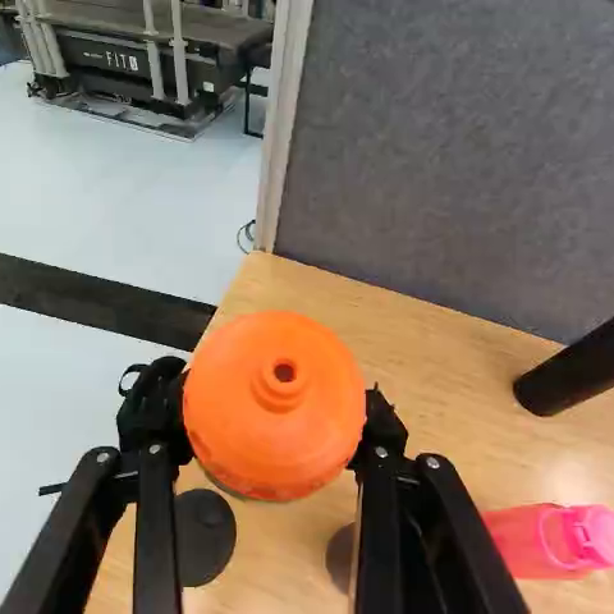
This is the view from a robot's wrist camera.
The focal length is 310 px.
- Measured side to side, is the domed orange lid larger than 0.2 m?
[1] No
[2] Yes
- 1
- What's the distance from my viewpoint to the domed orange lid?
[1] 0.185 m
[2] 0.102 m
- 2
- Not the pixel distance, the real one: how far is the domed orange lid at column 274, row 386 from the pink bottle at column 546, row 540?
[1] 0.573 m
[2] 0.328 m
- 2
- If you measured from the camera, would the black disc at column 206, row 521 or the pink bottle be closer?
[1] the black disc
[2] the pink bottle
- 2
